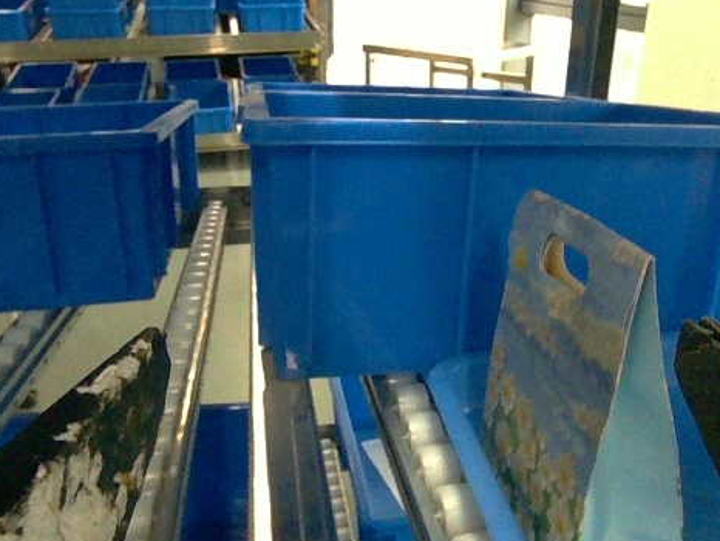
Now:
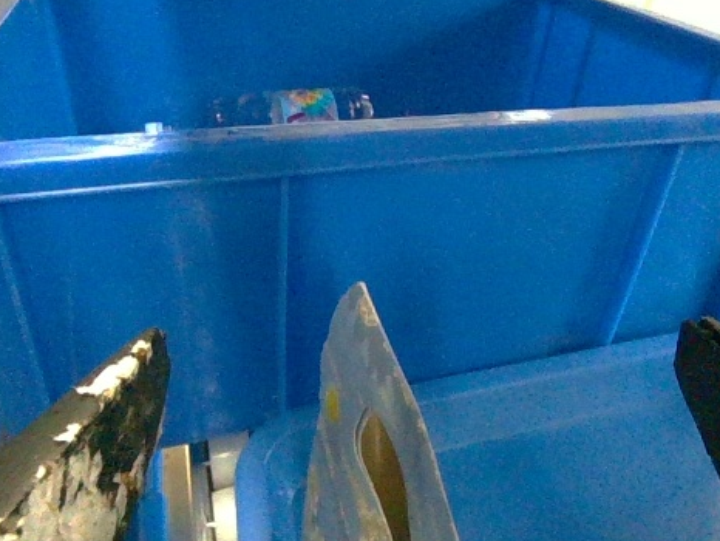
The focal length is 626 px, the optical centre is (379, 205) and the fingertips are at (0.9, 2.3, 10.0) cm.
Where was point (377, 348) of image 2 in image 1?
[552, 204]
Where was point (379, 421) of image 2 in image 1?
[558, 237]
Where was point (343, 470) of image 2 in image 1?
[532, 288]
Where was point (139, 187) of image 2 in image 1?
[393, 144]
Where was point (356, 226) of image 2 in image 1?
[516, 193]
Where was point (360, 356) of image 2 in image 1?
[540, 214]
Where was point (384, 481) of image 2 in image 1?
[564, 271]
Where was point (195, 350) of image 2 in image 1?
[401, 287]
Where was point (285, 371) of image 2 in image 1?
[462, 314]
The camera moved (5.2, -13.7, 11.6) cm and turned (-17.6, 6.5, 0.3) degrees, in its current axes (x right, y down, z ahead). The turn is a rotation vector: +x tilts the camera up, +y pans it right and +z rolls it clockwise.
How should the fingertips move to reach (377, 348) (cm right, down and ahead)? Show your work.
Match in image 1: (552, 204)
Lens distortion: small
Without the rotation = (552, 204) rotated by (17.6, -6.5, -0.3) degrees = (483, 7)
Disparity in y = 7 - 348 = -341 px
Pixels from centre = 7 - 205 = -198 px
Depth = (focal length × move down - pixels from centre × move ahead) / disparity = (626 × (-13.7) - (-198) × 11.6) / (-341) = (-8576.2 - (-2296.8)) / (-341) = -6279.4 / (-341) = 18.4 cm
Right of the camera = (x - centre x) × depth / focal length = (377 - 379) × 18.4 / 626 = -0.1 cm
Down from the camera = (y - centre y) × depth / focal length = (348 - 205) × 18.4 / 626 = 4.2 cm
Offset = (right, down, depth) - fingertips = (-0.1, 4.2, 18.4) - (0.9, 2.3, 10.0) = (-1.0, 1.9, 8.4) cm
Between the fingers? no
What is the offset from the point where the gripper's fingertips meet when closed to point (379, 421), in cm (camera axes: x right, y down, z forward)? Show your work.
Match in image 1: (558, 237)
Lens distortion: small
Without the rotation = (558, 237) rotated by (17.6, -6.5, -0.3) degrees = (487, 42)
Disparity in y = 42 - 421 = -379 px
Pixels from centre = 42 - 205 = -163 px
Depth = (focal length × move down - pixels from centre × move ahead) / disparity = (626 × (-13.7) - (-163) × 11.6) / (-379) = (-8576.2 - (-1890.8)) / (-379) = -6685.4 / (-379) = 17.6 cm
Right of the camera = (x - centre x) × depth / focal length = (379 - 379) × 17.6 / 626 = 0.0 cm
Down from the camera = (y - centre y) × depth / focal length = (421 - 205) × 17.6 / 626 = 6.1 cm
Offset = (right, down, depth) - fingertips = (0.0, 6.1, 17.6) - (0.9, 2.3, 10.0) = (-0.9, 3.8, 7.6) cm
Between the fingers? no
